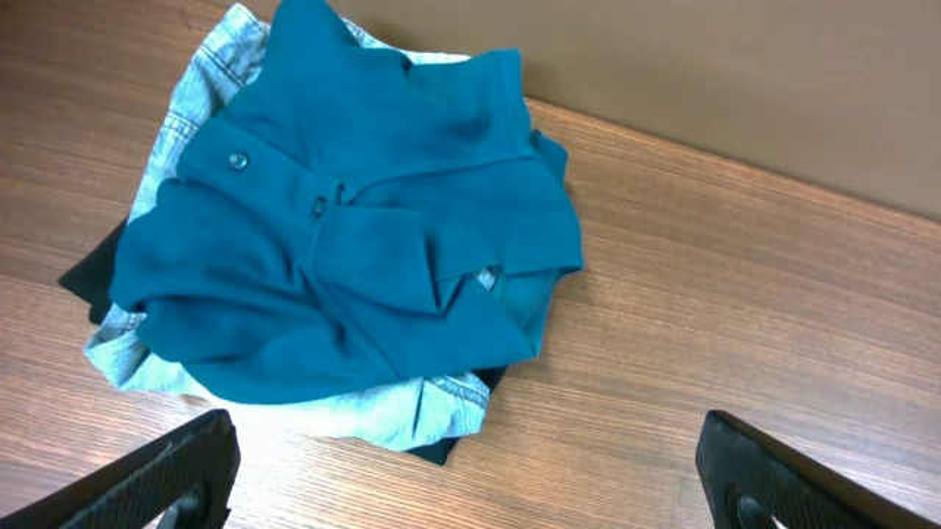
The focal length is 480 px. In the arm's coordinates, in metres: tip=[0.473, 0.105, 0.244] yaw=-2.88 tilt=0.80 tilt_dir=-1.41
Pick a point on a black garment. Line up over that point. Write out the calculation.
Black garment: pixel (86, 279)
Going straight down, the gripper lands at: (433, 435)
Offset right in the image ≈ -0.250 m
Offset up in the image ≈ 0.100 m
Image right, in the arm's axes = (cos(yaw), sin(yaw)) = (cos(-2.88), sin(-2.88)) = (-0.966, -0.259)
Image up, in the arm's axes = (-sin(yaw), cos(yaw)) = (0.259, -0.966)
Move = offset right · image right + offset up · image up = -0.250 · (-0.966, -0.259) + 0.100 · (0.259, -0.966) = (0.267, -0.032) m
Goal = tip + move = (0.473, 0.105) + (0.267, -0.032) = (0.740, 0.073) m
Length of the move = √(0.267² + (-0.032)²) = 0.269 m
Lined up before moving (within 0.02 m)? 0.269 ≥ 0.02, so no
